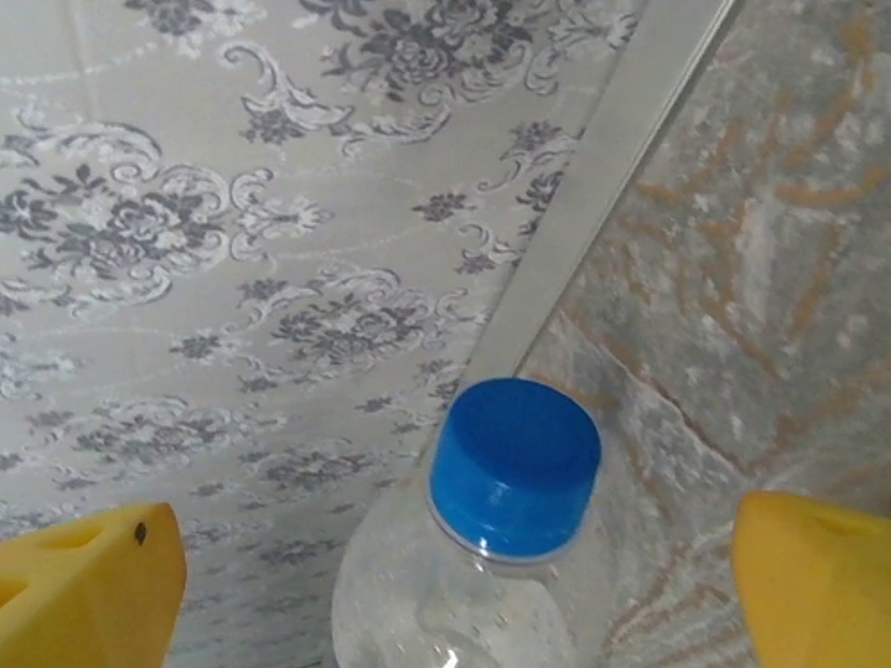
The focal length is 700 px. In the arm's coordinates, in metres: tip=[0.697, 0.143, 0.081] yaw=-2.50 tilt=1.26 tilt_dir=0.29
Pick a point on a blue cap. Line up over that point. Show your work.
Blue cap: pixel (511, 473)
Going straight down, the gripper lands at: (763, 474)
Error right in the picture ≈ -0.022 m
Error up in the picture ≈ -0.002 m
Picture right, in the arm's axes = (cos(yaw), sin(yaw)) = (cos(-2.50), sin(-2.50)) = (-0.801, -0.598)
Picture up, in the arm's axes = (-sin(yaw), cos(yaw)) = (0.598, -0.801)
Move = error right * picture right + error up * picture up = -0.022 * (-0.801, -0.598) + (-0.002) * (0.598, -0.801) = (0.016, 0.015) m
Goal = tip + move = (0.697, 0.143) + (0.016, 0.015) = (0.713, 0.158) m
Distance to move = sqrt(0.016^2 + 0.015^2) = 0.022 m
Already lined up (within 0.02 m)? 0.022 >= 0.02, so no
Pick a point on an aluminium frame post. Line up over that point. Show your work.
Aluminium frame post: pixel (663, 69)
Going straight down, the gripper lands at: (763, 474)
Error right in the picture ≈ -0.038 m
Error up in the picture ≈ 0.068 m
Picture right, in the arm's axes = (cos(yaw), sin(yaw)) = (cos(-2.50), sin(-2.50)) = (-0.801, -0.598)
Picture up, in the arm's axes = (-sin(yaw), cos(yaw)) = (0.598, -0.801)
Move = error right * picture right + error up * picture up = -0.038 * (-0.801, -0.598) + 0.068 * (0.598, -0.801) = (0.071, -0.032) m
Goal = tip + move = (0.697, 0.143) + (0.071, -0.032) = (0.768, 0.111) m
Distance to move = sqrt(0.071^2 + (-0.032)^2) = 0.078 m
Already lined up (within 0.02 m)? 0.078 >= 0.02, so no
